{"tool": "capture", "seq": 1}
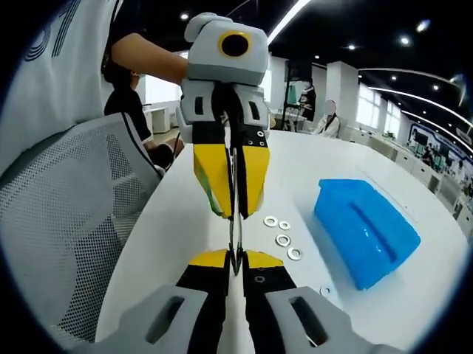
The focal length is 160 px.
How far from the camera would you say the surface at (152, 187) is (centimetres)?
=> 27.9
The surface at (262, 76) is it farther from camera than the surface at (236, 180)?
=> yes
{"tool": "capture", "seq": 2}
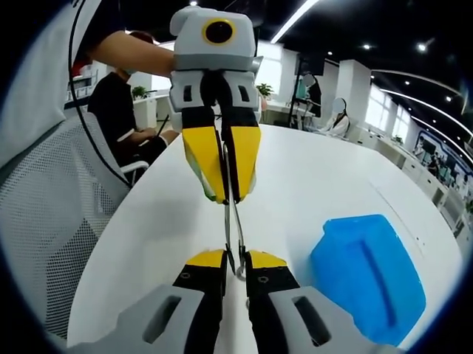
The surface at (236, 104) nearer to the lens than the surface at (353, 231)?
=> yes
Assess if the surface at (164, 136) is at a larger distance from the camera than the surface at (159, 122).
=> no
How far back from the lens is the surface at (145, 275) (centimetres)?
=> 11.7
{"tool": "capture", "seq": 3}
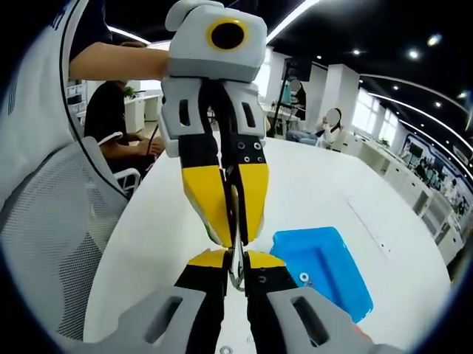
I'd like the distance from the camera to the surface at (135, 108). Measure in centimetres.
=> 247.7
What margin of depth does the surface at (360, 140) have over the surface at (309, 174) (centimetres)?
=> 176.1
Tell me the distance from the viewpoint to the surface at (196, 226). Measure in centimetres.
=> 25.8
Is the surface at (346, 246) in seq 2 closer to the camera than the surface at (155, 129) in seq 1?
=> yes
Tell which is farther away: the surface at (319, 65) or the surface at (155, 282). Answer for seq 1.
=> surface at (319, 65)
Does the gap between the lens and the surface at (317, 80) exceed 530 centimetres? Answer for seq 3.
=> no
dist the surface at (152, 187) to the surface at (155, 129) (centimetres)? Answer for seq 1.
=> 417.0
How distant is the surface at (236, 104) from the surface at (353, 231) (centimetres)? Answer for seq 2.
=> 19.3
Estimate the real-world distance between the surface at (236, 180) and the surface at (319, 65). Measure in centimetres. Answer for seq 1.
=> 529.3
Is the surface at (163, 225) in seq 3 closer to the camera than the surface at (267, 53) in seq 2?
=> yes
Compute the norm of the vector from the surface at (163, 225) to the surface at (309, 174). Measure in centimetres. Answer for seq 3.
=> 46.8
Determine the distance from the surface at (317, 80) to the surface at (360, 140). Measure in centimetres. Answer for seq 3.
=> 242.4
